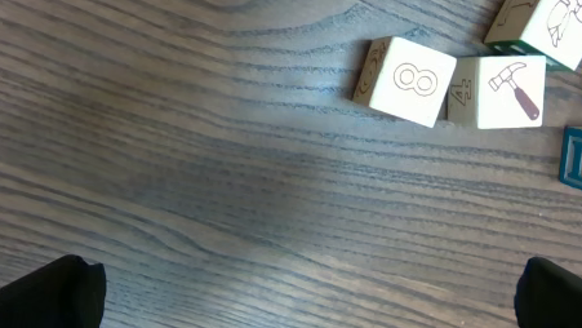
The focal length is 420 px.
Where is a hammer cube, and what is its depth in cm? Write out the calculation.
Pixel: (496, 88)
Opposite edges: (496, 57), (496, 128)
Apparent size = 128 - 57 = 71 px
True size ≈ 2.9 cm
Depth = focal length × true size / apparent size = 420 × 2.9 / 71 = 17.2 cm
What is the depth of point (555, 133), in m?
0.212
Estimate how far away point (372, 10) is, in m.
0.192
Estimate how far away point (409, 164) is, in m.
0.205
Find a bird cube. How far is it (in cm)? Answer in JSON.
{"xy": [551, 14], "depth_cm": 17.1}
